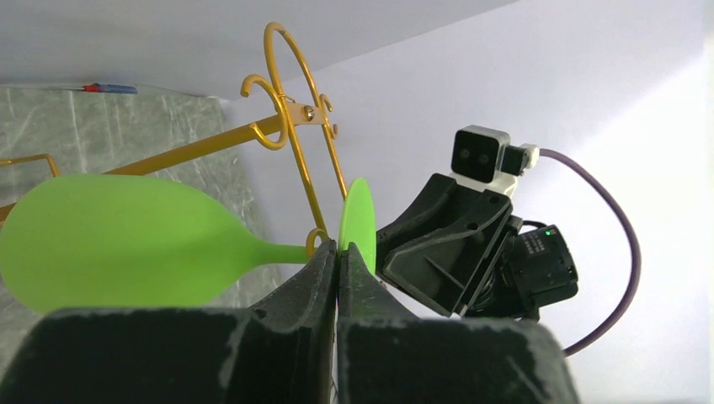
Input: What's the range from the camera to the bowl located at [126, 244]?
Output: about 16.3 cm
Input: Please estimate how far pixel [171, 28] lies from pixel [622, 151].
Output: about 77.3 cm
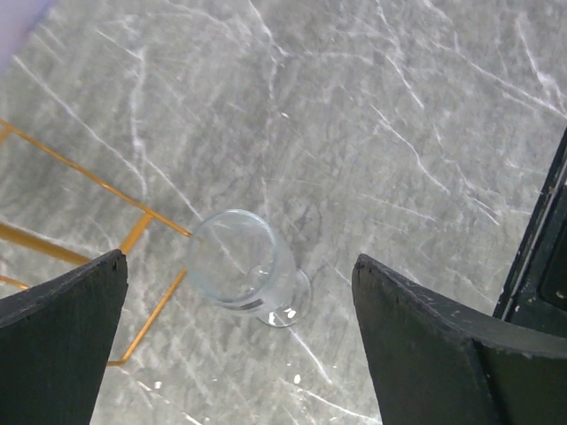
Input: What's the range from the camera to pixel [434, 258]?
Output: about 39.3 cm
Input: Please estimate how far pixel [434, 258] lies from pixel [384, 101].
Output: about 18.7 cm
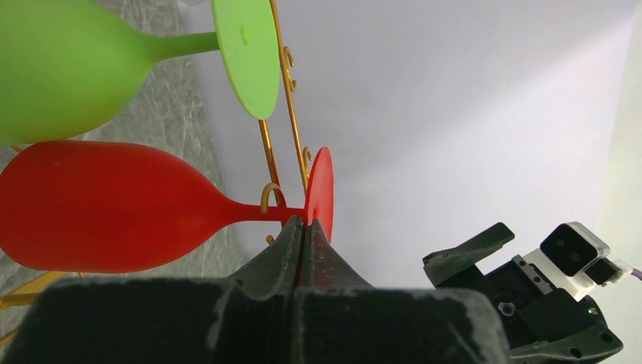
Input: What's the range from the camera to pixel [135, 17]?
Output: about 55.8 cm
Input: Please estimate how far pixel [311, 211] lies from pixel [191, 42].
Output: about 10.0 cm
